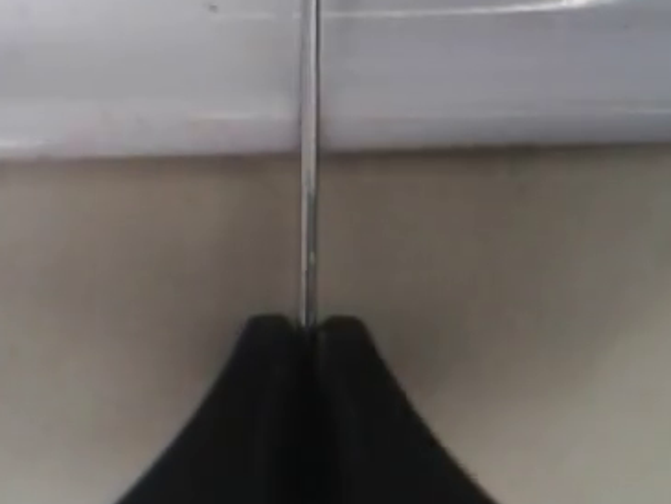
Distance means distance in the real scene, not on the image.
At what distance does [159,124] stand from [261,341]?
29mm

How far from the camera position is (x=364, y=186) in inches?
4.97

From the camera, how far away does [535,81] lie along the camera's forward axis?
4.90 inches

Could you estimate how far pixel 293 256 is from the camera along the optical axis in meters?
0.129

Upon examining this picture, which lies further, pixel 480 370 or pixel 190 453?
pixel 480 370

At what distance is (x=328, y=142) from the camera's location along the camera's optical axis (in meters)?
0.116

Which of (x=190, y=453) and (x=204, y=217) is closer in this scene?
(x=190, y=453)

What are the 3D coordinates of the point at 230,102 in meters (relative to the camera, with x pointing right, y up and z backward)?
(-0.013, 0.019, -0.111)

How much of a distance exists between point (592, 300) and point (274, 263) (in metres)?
0.046

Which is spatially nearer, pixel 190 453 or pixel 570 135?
pixel 190 453

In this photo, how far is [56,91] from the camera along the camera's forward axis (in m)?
0.110

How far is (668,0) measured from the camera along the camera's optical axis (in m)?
0.130

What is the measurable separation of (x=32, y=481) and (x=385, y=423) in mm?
59

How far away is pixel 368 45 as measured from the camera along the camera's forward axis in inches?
4.81

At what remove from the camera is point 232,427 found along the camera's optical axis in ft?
0.293

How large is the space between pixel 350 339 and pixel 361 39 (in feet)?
0.136

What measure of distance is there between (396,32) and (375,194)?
23 millimetres

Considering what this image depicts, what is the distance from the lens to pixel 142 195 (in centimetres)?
12.5

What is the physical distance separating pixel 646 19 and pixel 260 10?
0.055 m

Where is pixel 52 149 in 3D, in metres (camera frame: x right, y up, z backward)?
(-0.034, 0.012, -0.108)

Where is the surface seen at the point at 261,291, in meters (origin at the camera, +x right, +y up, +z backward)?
(-0.010, -0.006, -0.129)
